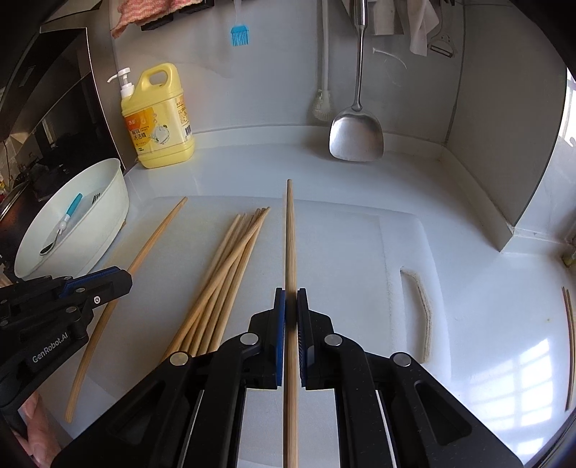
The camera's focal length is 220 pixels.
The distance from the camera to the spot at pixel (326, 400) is 0.13 meters.
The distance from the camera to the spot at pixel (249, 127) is 0.40 meters.
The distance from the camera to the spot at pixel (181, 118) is 0.34 meters.
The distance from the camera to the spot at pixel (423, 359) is 0.14 meters.
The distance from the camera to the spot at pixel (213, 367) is 0.06 meters.
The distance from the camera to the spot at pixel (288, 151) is 0.39 meters.
